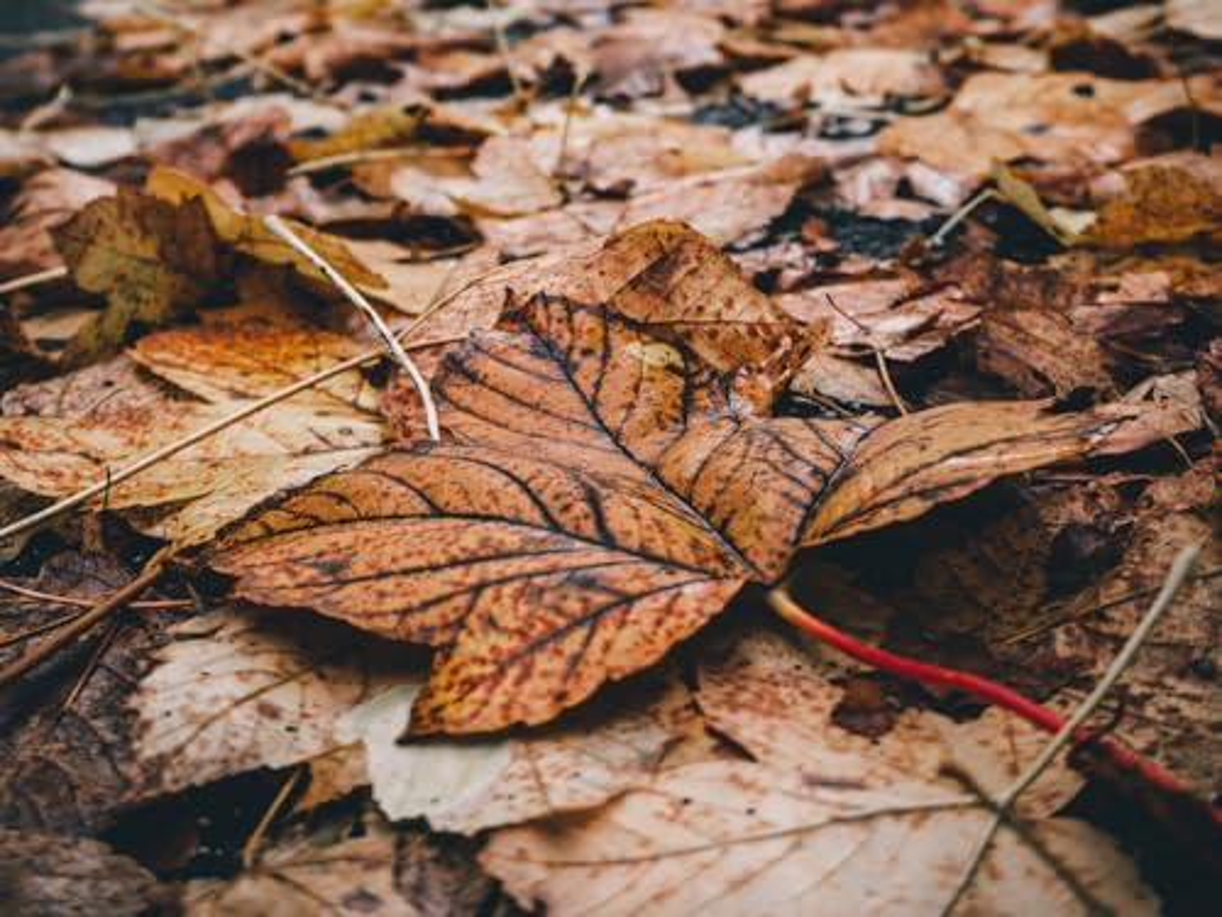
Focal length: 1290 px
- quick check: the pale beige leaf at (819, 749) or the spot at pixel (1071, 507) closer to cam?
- That's the pale beige leaf at (819, 749).
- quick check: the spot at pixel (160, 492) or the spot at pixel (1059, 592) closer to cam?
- That's the spot at pixel (1059, 592).
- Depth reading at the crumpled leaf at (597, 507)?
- I'd estimate 18.9 centimetres.
